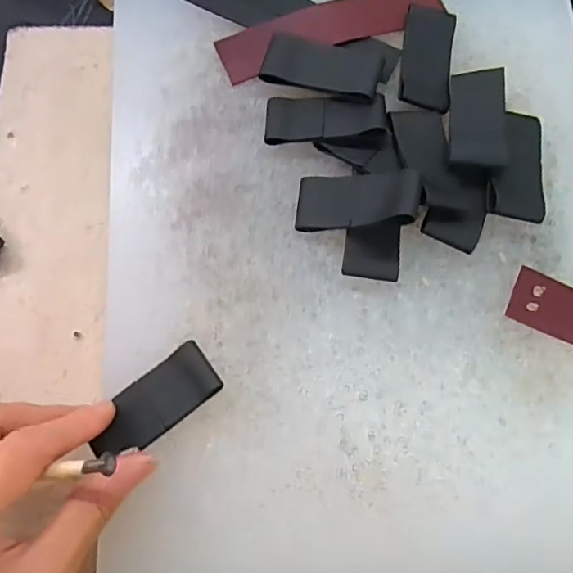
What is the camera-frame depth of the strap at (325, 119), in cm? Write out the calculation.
Edge pixels: (265, 119), (386, 119)
True span across the view ~ 6.1 cm
Span in pixels = 386 - 265 = 121 px
Focal length ~ 530 px
Depth = focal length * true span / span in pixels = 530 * 6.1 / 121 = 26.7 cm
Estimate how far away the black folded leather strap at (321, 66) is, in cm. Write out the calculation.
Edge pixels: (265, 55), (378, 79)
True span across the view ~ 6.0 cm
Span in pixels = sqrt((378 - 265)**2 + (79 - 55)**2) = 116 px
Depth = focal length * true span / span in pixels = 530 * 6.0 / 116 = 27.4 cm
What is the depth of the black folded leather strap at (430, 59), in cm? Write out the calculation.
Edge pixels: (431, 7), (422, 107)
True span across the view ~ 5.3 cm
Span in pixels = sqrt((431 - 422)**2 + (107 - 7)**2) = 100 px
Depth = focal length * true span / span in pixels = 530 * 5.3 / 100 = 28.1 cm
